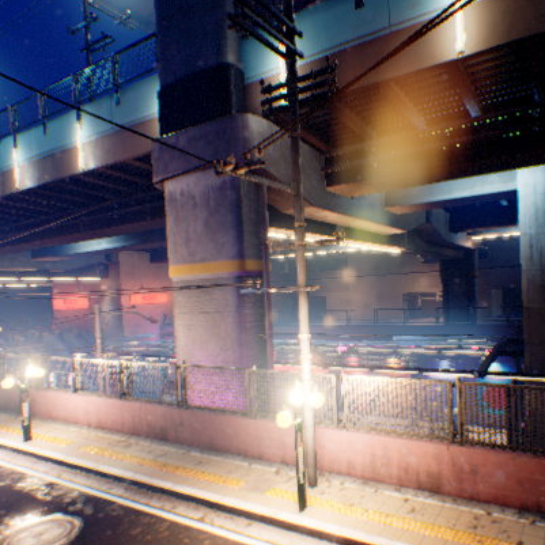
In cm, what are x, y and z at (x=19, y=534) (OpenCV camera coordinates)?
(-465, 494, 862)

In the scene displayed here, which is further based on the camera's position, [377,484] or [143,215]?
[143,215]

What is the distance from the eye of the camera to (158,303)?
1928 inches

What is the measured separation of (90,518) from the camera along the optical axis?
29.3 feet

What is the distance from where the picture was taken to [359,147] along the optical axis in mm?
14912

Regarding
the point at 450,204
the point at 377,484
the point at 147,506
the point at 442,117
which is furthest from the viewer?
the point at 450,204

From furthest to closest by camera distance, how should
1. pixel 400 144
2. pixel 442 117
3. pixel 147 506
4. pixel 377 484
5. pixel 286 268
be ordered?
1. pixel 286 268
2. pixel 400 144
3. pixel 442 117
4. pixel 147 506
5. pixel 377 484

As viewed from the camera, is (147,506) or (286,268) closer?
(147,506)

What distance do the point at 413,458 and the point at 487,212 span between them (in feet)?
78.5

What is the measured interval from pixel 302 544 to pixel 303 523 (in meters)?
0.34

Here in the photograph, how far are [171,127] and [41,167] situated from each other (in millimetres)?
9336

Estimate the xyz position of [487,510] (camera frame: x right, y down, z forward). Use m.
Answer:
(3.82, 4.24, 7.01)

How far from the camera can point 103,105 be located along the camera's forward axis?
60.0ft

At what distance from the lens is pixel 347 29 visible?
1175 centimetres

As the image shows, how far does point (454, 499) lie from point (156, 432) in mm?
8542

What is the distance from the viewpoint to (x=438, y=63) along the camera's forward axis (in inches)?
403

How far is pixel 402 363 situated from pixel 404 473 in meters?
24.7

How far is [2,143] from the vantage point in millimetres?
23248

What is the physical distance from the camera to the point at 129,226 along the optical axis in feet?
78.1

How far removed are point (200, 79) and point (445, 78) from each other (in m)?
7.22

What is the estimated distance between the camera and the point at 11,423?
16.3m

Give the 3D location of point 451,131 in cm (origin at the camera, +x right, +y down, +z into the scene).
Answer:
(567, -443, 1330)

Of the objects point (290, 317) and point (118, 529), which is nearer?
point (118, 529)
